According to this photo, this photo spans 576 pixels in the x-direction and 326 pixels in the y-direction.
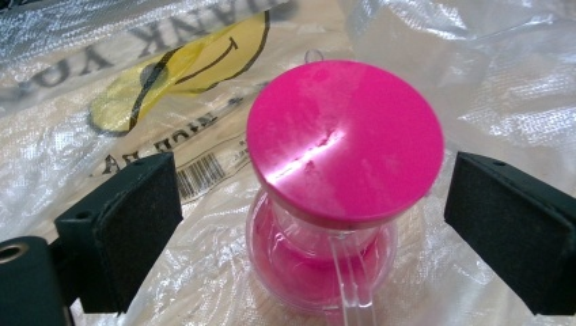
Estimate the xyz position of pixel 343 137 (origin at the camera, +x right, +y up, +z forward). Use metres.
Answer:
(0.012, 0.005, 0.063)

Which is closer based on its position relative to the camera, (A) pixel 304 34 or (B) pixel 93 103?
(B) pixel 93 103

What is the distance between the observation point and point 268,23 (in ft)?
0.70

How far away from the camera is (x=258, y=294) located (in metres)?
0.15

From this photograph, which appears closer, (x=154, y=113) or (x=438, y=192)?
(x=438, y=192)

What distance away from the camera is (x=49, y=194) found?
0.15m

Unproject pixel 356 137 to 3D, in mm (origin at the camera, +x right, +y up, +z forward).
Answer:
(15, 5, 63)

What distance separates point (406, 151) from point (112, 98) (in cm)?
16.4

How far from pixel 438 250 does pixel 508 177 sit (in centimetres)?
10.1

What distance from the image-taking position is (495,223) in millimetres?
76

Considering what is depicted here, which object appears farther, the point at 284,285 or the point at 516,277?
the point at 284,285

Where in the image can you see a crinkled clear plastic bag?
[477,75]

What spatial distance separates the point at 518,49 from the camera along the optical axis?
0.10m

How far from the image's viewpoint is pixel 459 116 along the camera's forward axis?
0.369 feet

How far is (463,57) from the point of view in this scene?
4.21 inches

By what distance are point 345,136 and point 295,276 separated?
0.08m

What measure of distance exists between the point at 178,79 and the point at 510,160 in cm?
17.1

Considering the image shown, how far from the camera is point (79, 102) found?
0.16m
